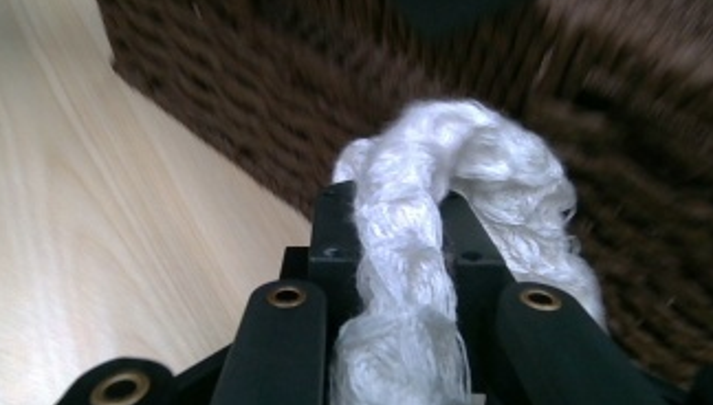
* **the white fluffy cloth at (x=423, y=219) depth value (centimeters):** 8
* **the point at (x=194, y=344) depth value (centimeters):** 15
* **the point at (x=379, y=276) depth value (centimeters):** 8
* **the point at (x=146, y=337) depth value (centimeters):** 15
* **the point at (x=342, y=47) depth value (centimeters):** 12
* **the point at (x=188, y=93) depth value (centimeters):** 19
